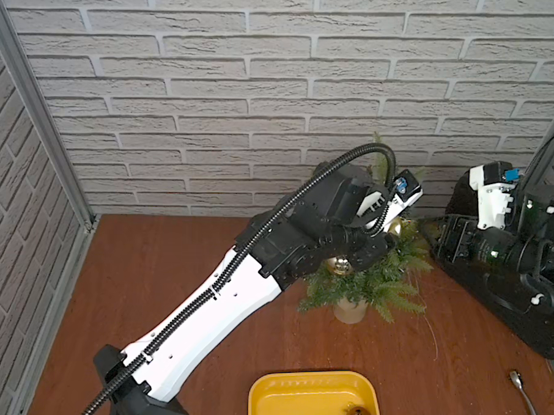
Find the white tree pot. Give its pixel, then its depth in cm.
(346, 313), 100.3 cm
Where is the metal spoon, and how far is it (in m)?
(517, 377), 0.921 m
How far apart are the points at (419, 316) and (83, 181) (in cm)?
92.2
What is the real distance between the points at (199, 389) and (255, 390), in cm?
13.6
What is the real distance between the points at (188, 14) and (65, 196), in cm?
57.6
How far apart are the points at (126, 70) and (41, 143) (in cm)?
28.1
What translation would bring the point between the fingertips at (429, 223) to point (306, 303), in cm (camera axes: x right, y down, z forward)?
-18.1, 14.8, 22.9
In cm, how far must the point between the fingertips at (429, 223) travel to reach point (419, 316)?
39.6
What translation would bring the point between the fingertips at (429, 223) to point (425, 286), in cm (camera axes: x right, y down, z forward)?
12.5, 12.2, 38.8
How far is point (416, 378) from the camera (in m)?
0.942
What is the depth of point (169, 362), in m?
0.460
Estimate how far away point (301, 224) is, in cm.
53.0
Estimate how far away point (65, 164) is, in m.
1.100
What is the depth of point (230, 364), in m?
0.959
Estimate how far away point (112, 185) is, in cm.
118.6
